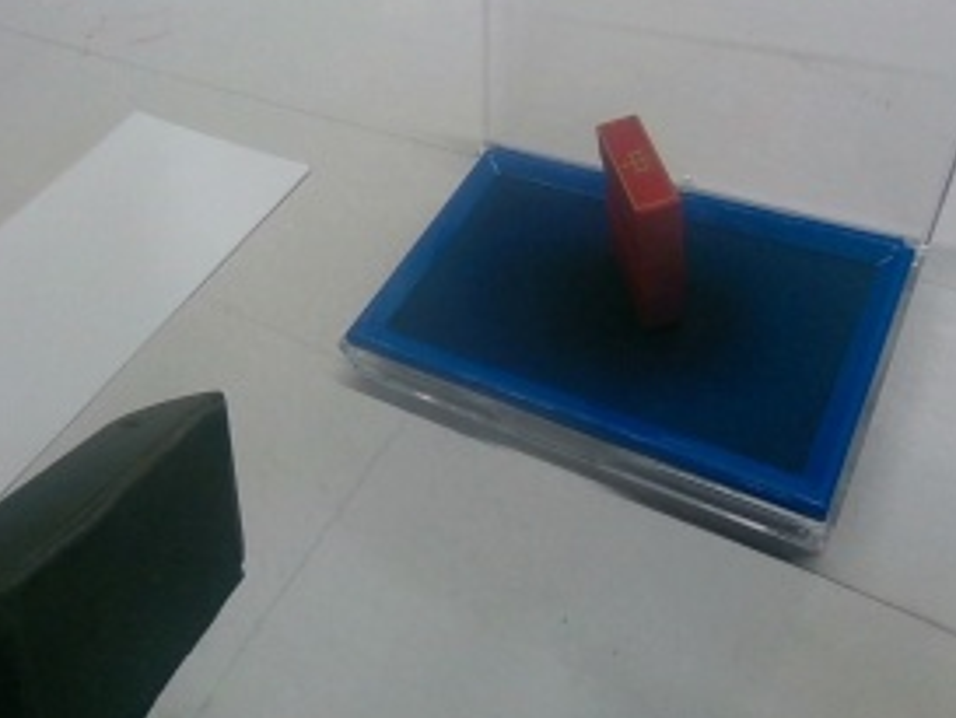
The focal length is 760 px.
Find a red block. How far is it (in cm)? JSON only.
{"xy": [642, 218], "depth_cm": 16.6}
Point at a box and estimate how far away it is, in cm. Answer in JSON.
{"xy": [614, 380], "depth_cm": 19.0}
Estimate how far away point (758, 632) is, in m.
0.167
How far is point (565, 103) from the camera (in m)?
0.267
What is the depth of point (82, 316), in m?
0.260
